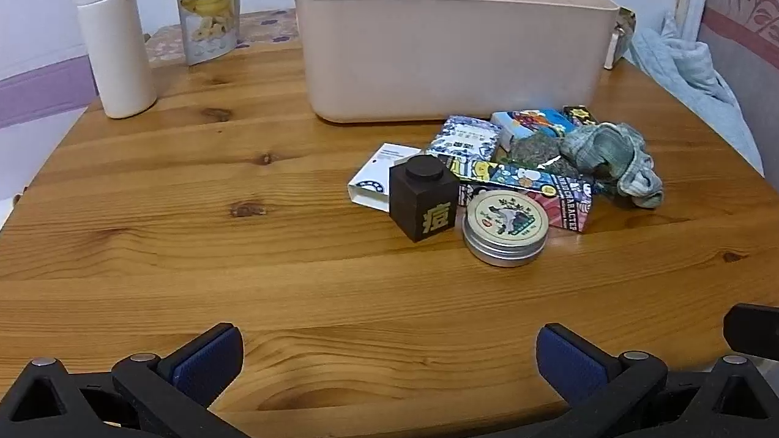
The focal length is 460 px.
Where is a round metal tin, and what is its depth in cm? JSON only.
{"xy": [505, 229], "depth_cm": 26.8}
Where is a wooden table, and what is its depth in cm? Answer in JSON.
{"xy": [208, 210], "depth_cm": 31.2}
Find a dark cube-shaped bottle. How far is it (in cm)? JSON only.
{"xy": [423, 201], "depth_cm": 27.0}
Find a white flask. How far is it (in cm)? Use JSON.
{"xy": [111, 39], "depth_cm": 37.3}
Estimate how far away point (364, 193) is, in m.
0.315
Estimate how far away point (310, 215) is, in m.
0.309
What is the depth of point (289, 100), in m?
0.444
